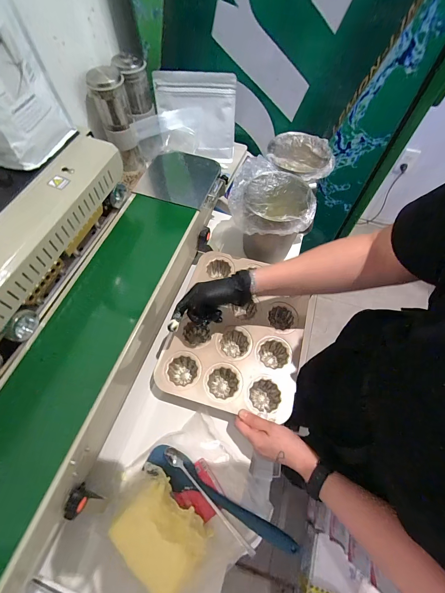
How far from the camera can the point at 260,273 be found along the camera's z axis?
42.9cm

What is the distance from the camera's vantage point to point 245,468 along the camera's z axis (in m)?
0.477

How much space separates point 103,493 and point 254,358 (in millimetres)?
333

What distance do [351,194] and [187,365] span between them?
2.356 ft

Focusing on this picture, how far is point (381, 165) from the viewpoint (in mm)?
793

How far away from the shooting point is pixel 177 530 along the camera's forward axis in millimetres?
393

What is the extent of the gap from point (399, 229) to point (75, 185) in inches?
18.99

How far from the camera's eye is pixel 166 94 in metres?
0.643

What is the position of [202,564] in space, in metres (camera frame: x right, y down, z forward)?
(-0.028, 0.385, 0.393)

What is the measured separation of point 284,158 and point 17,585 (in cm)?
79.6

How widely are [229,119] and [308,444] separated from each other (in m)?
0.723

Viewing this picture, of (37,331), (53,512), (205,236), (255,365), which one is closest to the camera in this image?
(53,512)

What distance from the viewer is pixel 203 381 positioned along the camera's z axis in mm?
497

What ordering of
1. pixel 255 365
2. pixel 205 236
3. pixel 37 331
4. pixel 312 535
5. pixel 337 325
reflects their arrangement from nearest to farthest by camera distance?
pixel 37 331, pixel 255 365, pixel 205 236, pixel 312 535, pixel 337 325

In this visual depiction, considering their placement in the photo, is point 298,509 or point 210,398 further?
point 298,509

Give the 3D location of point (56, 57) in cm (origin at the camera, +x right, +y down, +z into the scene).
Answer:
(-34.8, -50.0, 57.1)

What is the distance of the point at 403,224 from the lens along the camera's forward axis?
35.7 centimetres

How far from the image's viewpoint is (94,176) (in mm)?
450

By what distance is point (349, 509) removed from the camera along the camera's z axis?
0.350 meters

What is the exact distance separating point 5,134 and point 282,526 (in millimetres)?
1322

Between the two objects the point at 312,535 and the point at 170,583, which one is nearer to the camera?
the point at 170,583

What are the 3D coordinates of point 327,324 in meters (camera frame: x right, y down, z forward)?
(0.491, 0.130, 1.270)

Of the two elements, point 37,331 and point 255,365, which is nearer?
point 37,331
